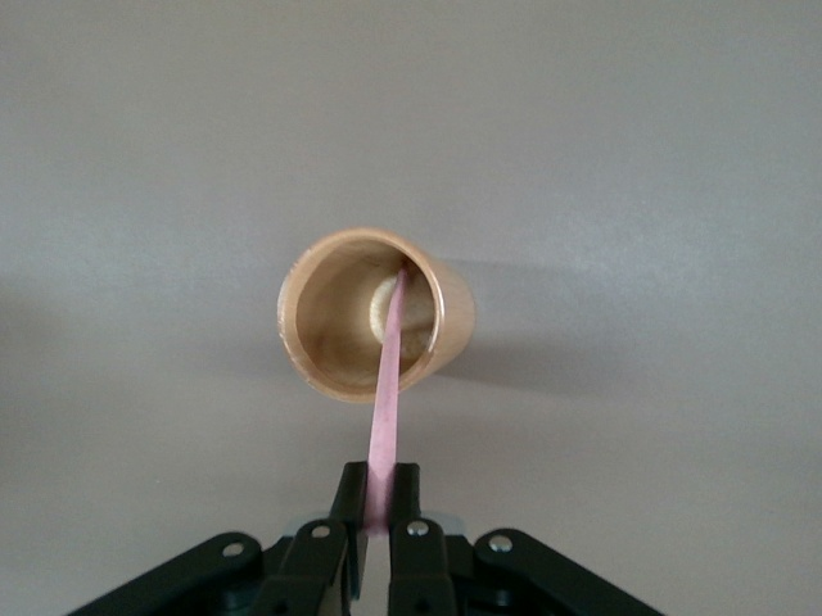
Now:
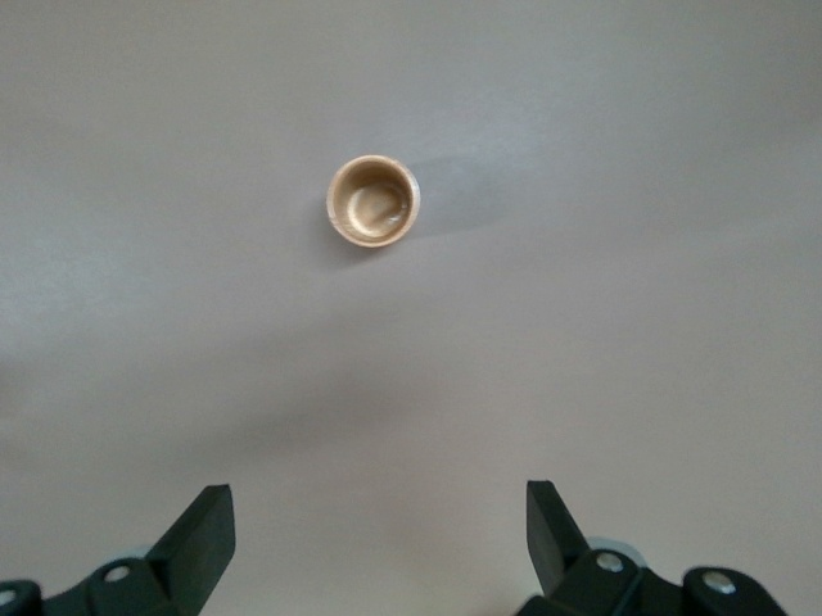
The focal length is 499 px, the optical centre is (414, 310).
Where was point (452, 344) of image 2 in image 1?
hidden
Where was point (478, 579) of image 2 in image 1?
out of view
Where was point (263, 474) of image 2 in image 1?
out of view
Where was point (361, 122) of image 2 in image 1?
[429, 179]
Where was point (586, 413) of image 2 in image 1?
out of view
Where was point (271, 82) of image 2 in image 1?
[324, 93]
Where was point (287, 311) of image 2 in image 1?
[241, 413]
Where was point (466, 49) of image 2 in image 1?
[632, 109]
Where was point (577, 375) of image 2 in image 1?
out of view
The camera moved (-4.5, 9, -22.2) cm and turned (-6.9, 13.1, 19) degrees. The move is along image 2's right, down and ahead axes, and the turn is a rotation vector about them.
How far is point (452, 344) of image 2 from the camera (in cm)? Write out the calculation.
In image 1: hidden, so can't triangulate
Depth by eye: about 59.8 cm
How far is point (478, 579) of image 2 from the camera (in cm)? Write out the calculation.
In image 1: out of view, so can't triangulate
Depth by eye: about 65.4 cm
